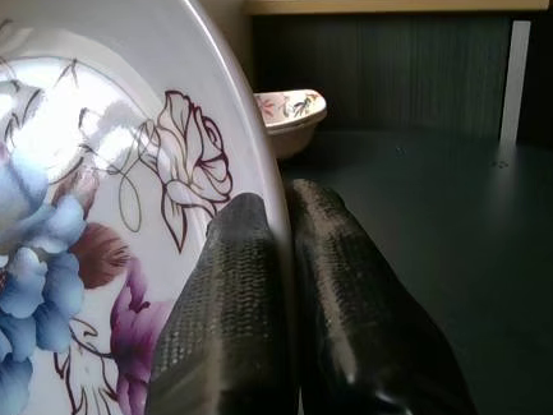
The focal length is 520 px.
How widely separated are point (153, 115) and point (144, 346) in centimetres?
5.3

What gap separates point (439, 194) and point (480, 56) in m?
0.21

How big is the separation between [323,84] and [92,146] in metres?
0.69

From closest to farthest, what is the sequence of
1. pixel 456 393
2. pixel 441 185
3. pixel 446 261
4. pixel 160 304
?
pixel 456 393 → pixel 160 304 → pixel 446 261 → pixel 441 185

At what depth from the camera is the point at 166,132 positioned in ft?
0.38

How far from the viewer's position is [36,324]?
127 mm

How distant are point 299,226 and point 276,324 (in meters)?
0.02

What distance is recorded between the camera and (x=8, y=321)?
0.426ft

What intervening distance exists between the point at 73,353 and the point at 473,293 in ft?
1.03

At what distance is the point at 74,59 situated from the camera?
0.13 m

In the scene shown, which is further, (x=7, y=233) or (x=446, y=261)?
(x=446, y=261)

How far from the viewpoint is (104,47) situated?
12.5 centimetres

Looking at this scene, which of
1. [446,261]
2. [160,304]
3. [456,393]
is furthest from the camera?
[446,261]

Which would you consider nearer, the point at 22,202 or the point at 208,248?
the point at 208,248

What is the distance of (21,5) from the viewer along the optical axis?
0.13 m

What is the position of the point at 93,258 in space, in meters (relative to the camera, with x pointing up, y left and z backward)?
(-0.012, 0.044, -0.123)

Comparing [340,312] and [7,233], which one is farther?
[7,233]

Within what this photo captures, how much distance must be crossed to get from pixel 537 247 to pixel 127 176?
1.254 ft

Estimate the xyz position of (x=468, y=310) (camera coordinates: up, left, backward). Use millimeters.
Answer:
(-68, -125, -358)

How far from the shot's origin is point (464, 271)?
39.8 cm

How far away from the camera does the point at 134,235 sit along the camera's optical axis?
120mm

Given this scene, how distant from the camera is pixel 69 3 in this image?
4.91 inches

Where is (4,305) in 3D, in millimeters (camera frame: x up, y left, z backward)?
(-26, 70, -130)
